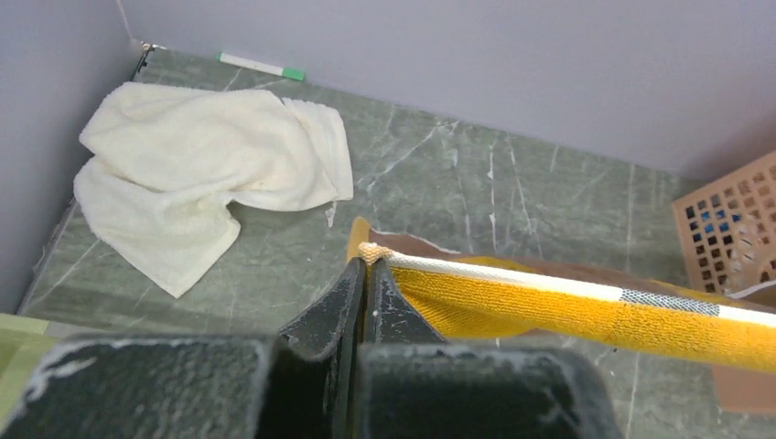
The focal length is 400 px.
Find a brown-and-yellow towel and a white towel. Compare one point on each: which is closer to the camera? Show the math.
Brown-and-yellow towel: at (483, 296), depth ≈ 16.0 cm
White towel: at (198, 150), depth ≈ 45.1 cm
Compare the depths: 16.0 < 45.1
Closer: brown-and-yellow towel
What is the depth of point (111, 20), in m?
0.489
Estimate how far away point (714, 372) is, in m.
0.540
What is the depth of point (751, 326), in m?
0.167
